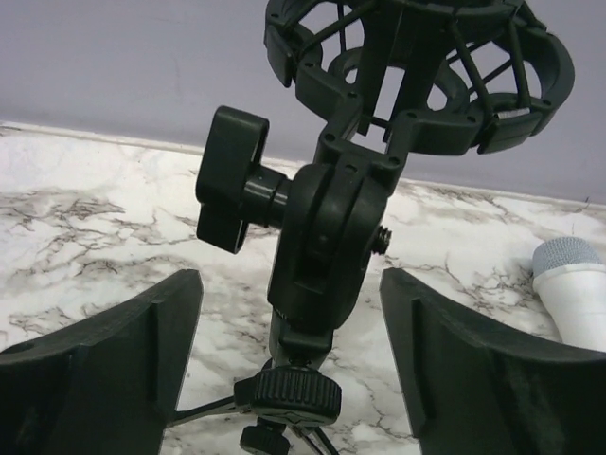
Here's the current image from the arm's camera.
(1) the depth at the spot at (92, 258)?
A) 55.1 cm
B) 12.3 cm
C) 26.0 cm
D) 5.8 cm
Solution: C
(2) how far the spot at (403, 365) from the spot at (89, 344)
A) 9.0 cm
B) 18.2 cm
Solution: A
(3) From this vantage point, how far off is the spot at (400, 227)?
A) 63.1 cm
B) 126.4 cm
C) 31.5 cm
Solution: C
(4) From the camera's point of view, is the spot at (173, 310) more than 17 cm away?
A) No
B) Yes
Solution: A
